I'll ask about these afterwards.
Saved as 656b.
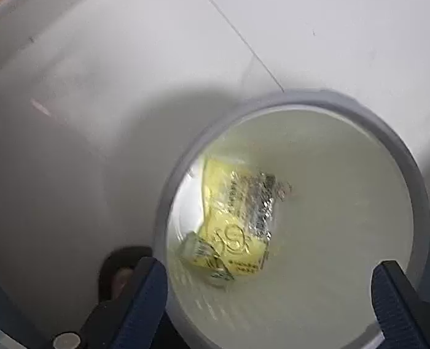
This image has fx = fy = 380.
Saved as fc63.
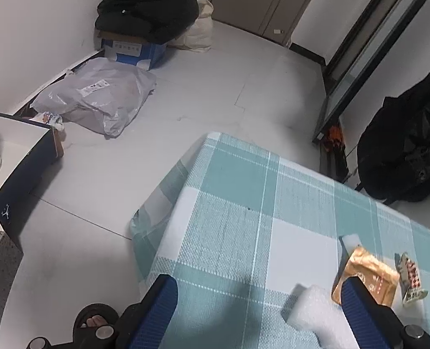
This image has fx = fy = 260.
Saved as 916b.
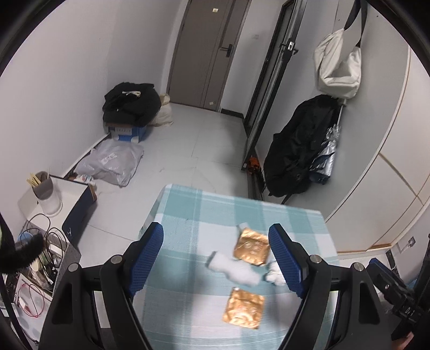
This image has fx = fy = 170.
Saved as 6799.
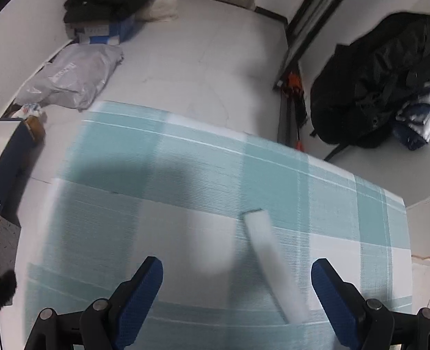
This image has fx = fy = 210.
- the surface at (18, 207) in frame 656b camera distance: 415 millimetres
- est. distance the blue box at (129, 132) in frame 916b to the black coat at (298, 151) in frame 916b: 1179 millimetres
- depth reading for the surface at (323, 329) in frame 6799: 133 millimetres
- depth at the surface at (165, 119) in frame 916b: 1474 millimetres
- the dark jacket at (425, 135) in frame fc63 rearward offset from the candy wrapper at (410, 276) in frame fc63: 196 millimetres
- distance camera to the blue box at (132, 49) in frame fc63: 1075 millimetres
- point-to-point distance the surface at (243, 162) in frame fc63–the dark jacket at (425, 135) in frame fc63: 431 millimetres
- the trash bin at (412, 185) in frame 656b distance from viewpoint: 256 millimetres
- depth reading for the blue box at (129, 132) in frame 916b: 1137 millimetres
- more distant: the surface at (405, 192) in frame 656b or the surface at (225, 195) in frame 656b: the surface at (225, 195) in frame 656b
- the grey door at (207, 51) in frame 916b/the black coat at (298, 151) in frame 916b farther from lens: the grey door
